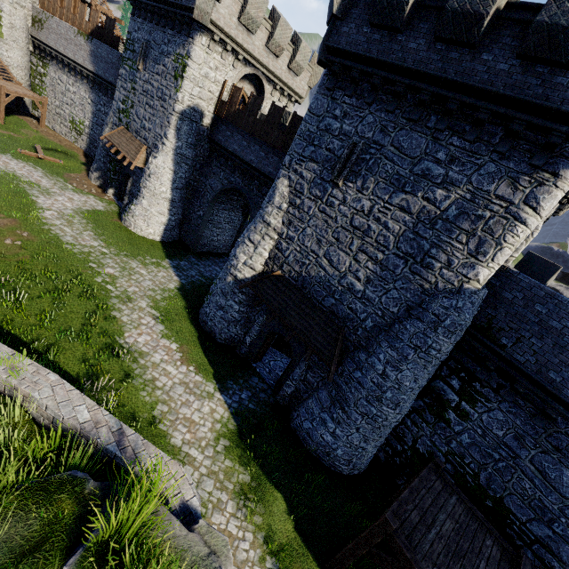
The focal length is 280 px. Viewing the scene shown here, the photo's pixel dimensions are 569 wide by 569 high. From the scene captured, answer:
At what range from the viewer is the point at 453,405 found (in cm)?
1127

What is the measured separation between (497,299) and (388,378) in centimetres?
475

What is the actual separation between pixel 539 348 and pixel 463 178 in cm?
605

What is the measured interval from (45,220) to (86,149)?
16.8 m

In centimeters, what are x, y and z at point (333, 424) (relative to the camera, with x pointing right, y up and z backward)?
(202, -573, -1164)

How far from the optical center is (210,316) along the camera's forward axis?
626 inches

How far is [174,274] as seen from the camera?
1938 centimetres

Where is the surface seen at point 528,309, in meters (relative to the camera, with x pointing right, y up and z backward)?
(8.12, -0.84, -9.46)

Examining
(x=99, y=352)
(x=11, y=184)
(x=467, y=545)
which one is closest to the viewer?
(x=467, y=545)

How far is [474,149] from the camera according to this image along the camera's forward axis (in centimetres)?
905

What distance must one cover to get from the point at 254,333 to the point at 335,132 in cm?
1022

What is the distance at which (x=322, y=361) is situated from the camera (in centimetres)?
1284

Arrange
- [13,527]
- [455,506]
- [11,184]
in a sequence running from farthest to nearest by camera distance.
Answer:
[11,184] > [455,506] > [13,527]

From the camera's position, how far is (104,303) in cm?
1423

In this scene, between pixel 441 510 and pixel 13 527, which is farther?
pixel 441 510

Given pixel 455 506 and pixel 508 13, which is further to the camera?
pixel 455 506

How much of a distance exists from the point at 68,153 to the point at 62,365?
2675cm

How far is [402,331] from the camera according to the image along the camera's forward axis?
10453 millimetres

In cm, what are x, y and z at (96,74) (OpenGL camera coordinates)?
(-1744, 1950, -2639)

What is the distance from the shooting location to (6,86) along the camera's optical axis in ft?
85.3

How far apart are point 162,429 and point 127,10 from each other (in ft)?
344

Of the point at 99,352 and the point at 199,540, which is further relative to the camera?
the point at 99,352

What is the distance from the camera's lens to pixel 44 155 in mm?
24266
